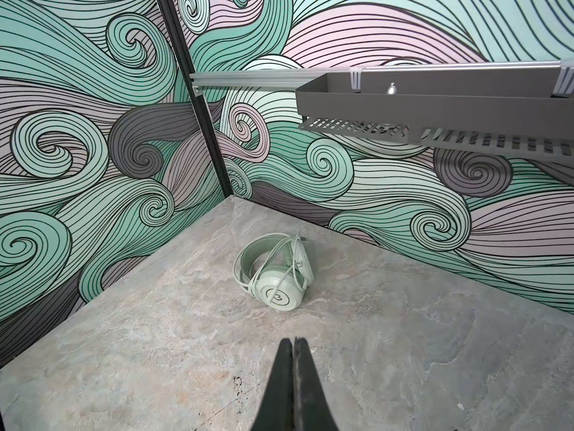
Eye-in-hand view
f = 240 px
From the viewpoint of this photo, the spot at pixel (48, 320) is 646 mm away.
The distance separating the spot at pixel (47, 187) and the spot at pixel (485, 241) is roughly 981 mm.
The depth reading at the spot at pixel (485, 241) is 494 mm.
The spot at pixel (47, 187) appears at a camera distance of 578 mm.
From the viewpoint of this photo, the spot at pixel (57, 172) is 585 mm away.
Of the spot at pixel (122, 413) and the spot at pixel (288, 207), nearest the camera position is the spot at pixel (122, 413).
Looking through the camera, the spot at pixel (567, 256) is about 419 mm away.
